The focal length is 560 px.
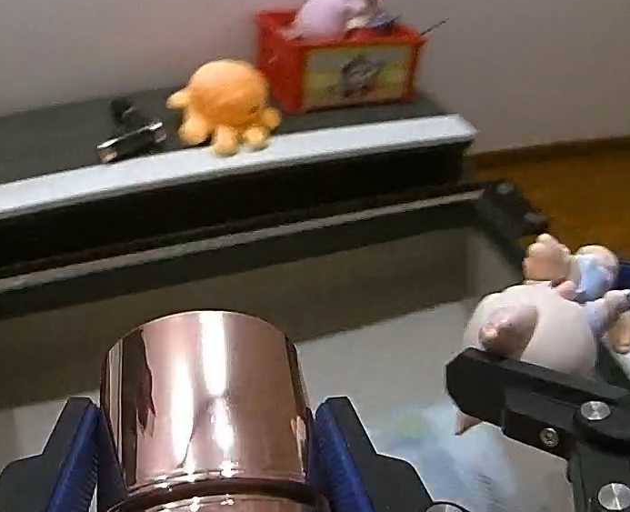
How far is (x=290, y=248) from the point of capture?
0.27 meters

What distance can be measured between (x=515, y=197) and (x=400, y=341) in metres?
1.57

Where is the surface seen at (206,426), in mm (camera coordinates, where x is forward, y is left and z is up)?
(91, 18, -29)

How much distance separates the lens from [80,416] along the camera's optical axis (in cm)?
9.4

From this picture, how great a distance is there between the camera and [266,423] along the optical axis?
3.74 inches

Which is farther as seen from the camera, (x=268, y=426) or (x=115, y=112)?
(x=115, y=112)

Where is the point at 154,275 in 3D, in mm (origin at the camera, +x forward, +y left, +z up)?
(246, 72, -9)

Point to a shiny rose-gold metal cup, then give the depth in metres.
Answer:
(210, 459), 0.086 metres

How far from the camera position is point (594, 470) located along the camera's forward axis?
0.10 metres

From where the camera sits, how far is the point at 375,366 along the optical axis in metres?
0.28

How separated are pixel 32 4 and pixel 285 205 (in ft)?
2.15

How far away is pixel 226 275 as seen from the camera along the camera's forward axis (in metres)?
0.26

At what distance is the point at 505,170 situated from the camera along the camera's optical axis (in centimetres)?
188.2

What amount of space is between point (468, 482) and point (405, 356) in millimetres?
95

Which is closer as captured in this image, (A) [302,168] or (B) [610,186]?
(A) [302,168]

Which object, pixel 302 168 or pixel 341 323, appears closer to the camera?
pixel 341 323

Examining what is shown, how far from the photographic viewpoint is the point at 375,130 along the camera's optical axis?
3.666ft

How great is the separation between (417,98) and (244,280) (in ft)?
3.59
